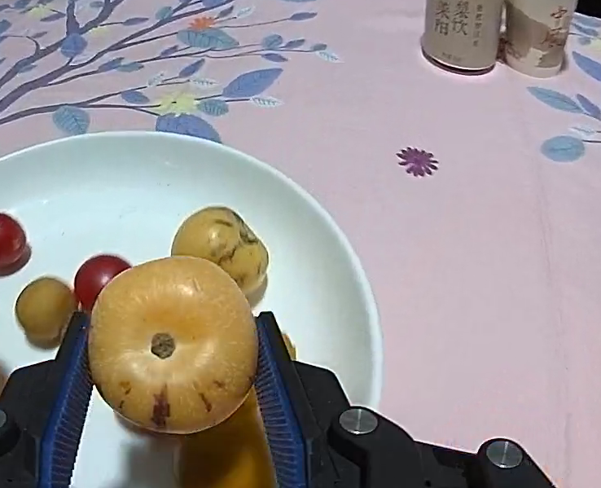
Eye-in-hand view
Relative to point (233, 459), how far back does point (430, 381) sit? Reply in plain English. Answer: Roughly 2.4 inches.
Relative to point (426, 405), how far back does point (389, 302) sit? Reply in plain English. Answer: Roughly 1.4 inches.
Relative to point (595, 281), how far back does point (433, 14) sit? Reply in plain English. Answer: Roughly 4.8 inches.
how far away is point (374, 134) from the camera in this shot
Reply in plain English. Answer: Depth: 12.7 inches.
